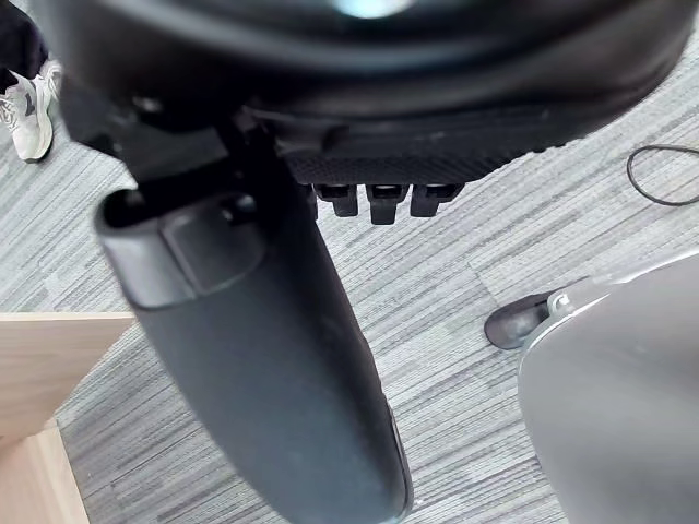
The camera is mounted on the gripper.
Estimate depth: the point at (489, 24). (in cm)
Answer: Around 4.2 centimeters
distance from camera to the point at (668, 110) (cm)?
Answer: Around 51.5 centimeters
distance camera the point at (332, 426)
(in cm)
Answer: Around 6.7 centimeters
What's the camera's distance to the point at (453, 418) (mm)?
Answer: Around 572 millimeters
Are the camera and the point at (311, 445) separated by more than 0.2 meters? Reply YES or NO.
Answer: NO
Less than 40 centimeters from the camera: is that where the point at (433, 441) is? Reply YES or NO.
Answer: NO
